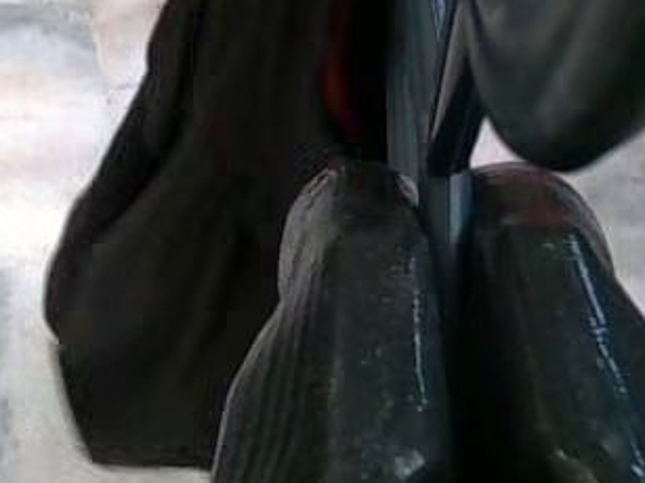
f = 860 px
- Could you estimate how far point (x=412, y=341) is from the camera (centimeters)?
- The distance from the camera to point (x=412, y=341) comes out to 6.2 cm.
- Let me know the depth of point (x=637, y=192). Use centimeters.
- Point (x=637, y=192) has a depth from the camera of 105.7 cm.
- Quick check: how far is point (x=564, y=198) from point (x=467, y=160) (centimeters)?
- The distance separating point (x=564, y=198) and point (x=467, y=160) is roughly 1.0 cm.
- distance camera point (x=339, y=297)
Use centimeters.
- The distance from the camera to point (x=339, y=297) is 6.5 cm.
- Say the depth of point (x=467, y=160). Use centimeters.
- From the viewpoint of this photo, point (x=467, y=160) is 8.1 cm away.
